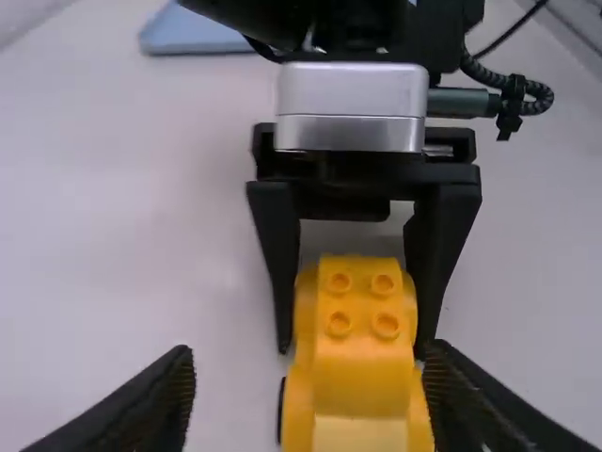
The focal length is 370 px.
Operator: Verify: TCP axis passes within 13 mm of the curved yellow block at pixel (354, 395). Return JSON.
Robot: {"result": false}
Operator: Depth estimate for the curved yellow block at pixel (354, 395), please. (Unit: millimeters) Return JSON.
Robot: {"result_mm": 119}
